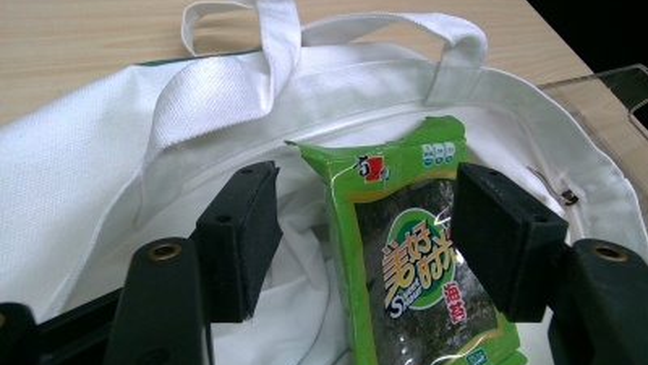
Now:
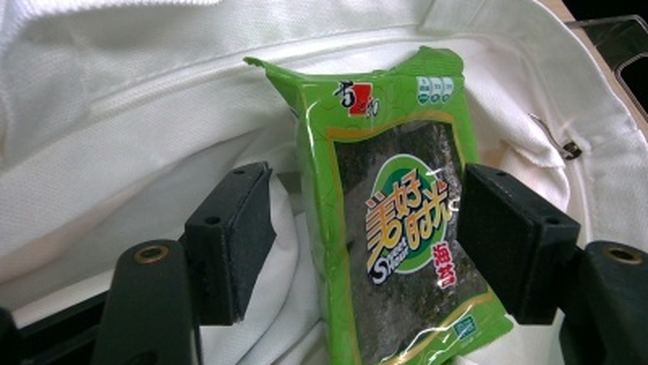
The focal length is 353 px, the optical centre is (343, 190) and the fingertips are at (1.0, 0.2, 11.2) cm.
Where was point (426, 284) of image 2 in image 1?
[439, 319]
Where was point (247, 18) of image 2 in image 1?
[286, 111]
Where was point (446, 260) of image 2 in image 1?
[456, 298]
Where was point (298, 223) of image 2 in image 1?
[328, 267]
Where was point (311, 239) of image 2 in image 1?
[338, 280]
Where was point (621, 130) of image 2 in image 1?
[609, 179]
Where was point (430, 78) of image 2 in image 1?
[433, 145]
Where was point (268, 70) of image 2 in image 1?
[302, 151]
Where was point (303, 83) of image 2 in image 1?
[329, 161]
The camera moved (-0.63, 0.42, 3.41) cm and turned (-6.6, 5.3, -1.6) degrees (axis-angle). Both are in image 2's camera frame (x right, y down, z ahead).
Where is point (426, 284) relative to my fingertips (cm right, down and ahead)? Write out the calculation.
In image 1: (439, 319)
Lens distortion: small
Without the rotation = (439, 319) rotated by (6.6, -5.3, 1.6) degrees = (399, 275)
Shift in x = 399 - 426 = -27 px
Pixels from centre = 399 - 343 = 56 px
Depth = (focal length * move right - pixels from centre * move ahead) / shift = (353 * (-0.63) - 56 * 3.41) / (-27) = (-222.39 - 190.96) / (-27) = -413.35 / (-27) = 15.3 cm
Right of the camera = (x - centre x) * depth / focal length = (426 - 343) * 15.3 / 353 = 3.6 cm
Down from the camera = (y - centre y) * depth / focal length = (284 - 190) * 15.3 / 353 = 4.1 cm
From the fingertips = (right, down, depth) - fingertips = (3.6, 4.1, 15.3) - (1.0, 0.2, 11.2) = (2.6, 3.9, 4.1) cm
Between the fingers? no
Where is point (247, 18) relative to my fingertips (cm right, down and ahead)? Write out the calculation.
In image 1: (286, 111)
Lens distortion: small
Without the rotation = (286, 111) rotated by (6.6, -5.3, 1.6) degrees = (252, 63)
Shift in y = 63 - 18 = 45 px
Pixels from centre = 63 - 190 = -127 px
Depth = (focal length * move down - pixels from centre * move ahead) / shift = (353 * 0.42 - (-127) * 3.41) / 45 = (148.26 - (-433.07)) / 45 = 581.33 / 45 = 12.9 cm
Right of the camera = (x - centre x) * depth / focal length = (247 - 343) * 12.9 / 353 = -3.5 cm
Down from the camera = (y - centre y) * depth / focal length = (18 - 190) * 12.9 / 353 = -6.3 cm
From the fingertips = (right, down, depth) - fingertips = (-3.5, -6.3, 12.9) - (1.0, 0.2, 11.2) = (-4.5, -6.5, 1.7) cm
Between the fingers? no
